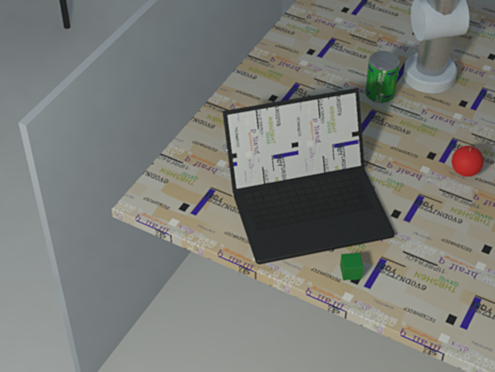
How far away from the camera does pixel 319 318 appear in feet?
9.95

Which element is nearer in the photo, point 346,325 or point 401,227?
point 401,227

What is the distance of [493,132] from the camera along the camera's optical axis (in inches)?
92.18

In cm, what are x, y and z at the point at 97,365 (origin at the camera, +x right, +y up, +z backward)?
(-44.0, -52.7, -288.4)

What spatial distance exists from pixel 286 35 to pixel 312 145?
0.52m

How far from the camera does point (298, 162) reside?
219.8 cm

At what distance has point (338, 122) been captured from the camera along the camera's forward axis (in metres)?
2.19

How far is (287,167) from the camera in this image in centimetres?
219.5

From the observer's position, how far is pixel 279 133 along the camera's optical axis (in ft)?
7.11

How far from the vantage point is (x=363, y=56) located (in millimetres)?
2540

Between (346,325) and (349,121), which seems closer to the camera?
(349,121)

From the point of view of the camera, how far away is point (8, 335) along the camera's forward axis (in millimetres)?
2990

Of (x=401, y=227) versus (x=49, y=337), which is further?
(x=49, y=337)

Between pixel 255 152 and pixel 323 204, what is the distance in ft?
0.62

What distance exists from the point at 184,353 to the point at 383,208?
1.03 meters

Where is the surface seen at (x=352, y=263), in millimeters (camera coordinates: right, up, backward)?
(215, -159, -2010)

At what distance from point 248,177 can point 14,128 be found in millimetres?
1701
